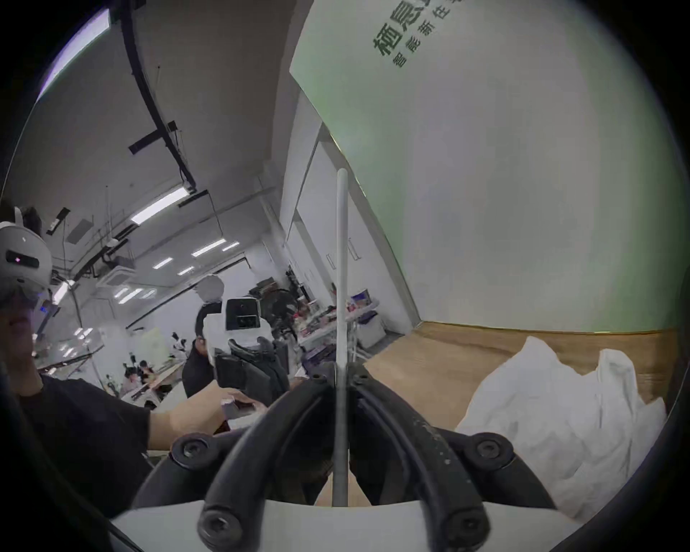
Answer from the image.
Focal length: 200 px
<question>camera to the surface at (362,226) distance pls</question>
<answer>194 cm</answer>
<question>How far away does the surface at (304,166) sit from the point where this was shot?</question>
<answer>239 cm</answer>
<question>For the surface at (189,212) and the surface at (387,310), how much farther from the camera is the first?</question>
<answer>222 cm</answer>
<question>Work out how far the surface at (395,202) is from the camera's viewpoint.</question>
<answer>61 cm</answer>
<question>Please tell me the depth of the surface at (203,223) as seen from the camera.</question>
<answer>494 cm</answer>
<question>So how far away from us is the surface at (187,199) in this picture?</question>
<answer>415 cm</answer>
